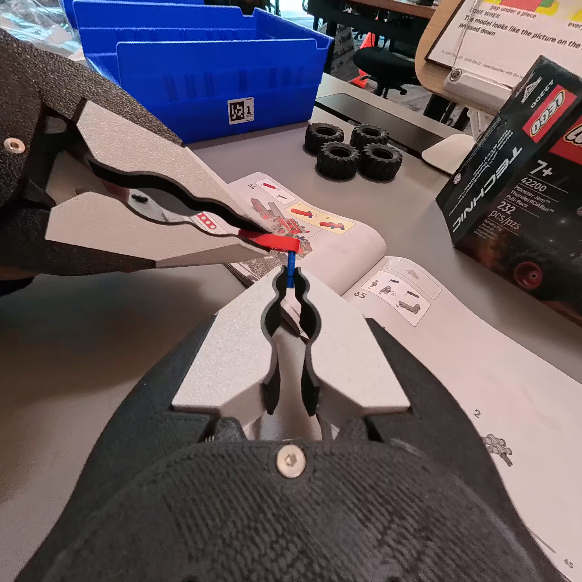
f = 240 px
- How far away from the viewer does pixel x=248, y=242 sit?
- 5.6 in.
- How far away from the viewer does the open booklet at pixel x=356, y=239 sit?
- 9.1 in.
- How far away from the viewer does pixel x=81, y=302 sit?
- 7.3 in.
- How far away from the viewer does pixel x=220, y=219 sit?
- 9.9 in.
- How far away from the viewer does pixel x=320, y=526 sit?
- 1.6 in.
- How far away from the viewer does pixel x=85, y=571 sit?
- 1.5 in.
